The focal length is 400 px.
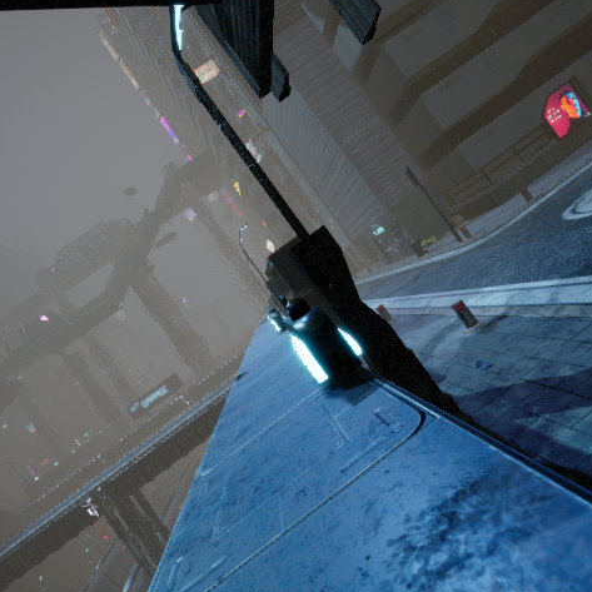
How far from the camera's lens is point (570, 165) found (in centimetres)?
1701

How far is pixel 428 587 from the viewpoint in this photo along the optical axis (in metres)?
0.73

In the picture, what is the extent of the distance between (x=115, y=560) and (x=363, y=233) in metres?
36.7

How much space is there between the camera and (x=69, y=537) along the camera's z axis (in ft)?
79.1

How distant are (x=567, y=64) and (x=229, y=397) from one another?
26172mm

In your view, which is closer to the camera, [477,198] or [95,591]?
[477,198]

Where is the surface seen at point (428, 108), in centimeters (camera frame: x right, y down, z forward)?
(631, -901, 1949)

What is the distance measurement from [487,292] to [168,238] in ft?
224

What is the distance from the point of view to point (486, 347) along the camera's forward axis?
6.62 meters

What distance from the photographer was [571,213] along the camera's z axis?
10577mm

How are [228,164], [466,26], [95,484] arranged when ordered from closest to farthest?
1. [466,26]
2. [95,484]
3. [228,164]

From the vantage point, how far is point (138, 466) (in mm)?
24265

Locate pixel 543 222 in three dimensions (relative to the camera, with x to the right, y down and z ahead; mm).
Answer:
(6938, -2080, 11582)

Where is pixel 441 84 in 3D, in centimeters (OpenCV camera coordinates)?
(690, -1014, 1950)

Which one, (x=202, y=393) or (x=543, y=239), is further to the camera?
(x=202, y=393)

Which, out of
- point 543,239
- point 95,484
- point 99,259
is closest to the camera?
point 543,239

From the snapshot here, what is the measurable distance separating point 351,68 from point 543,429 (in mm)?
23595

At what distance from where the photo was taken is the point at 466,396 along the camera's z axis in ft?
18.4

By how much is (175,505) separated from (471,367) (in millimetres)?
43003

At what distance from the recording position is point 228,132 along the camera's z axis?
5390 mm

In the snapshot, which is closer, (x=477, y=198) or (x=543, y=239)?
(x=543, y=239)

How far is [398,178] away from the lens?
23270 millimetres

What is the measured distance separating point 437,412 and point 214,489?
1240mm
